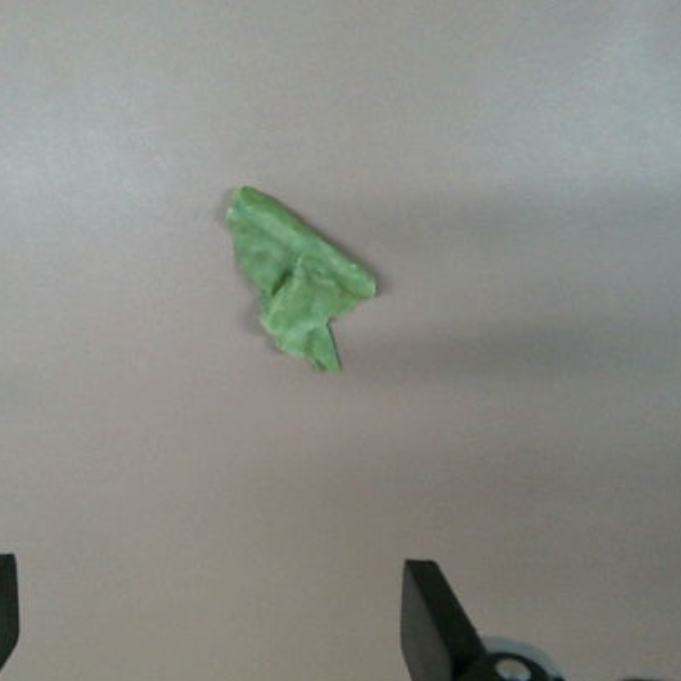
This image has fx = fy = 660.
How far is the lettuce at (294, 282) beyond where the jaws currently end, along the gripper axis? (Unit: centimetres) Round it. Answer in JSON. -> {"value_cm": 30}
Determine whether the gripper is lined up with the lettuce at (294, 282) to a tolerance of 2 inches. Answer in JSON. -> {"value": false}
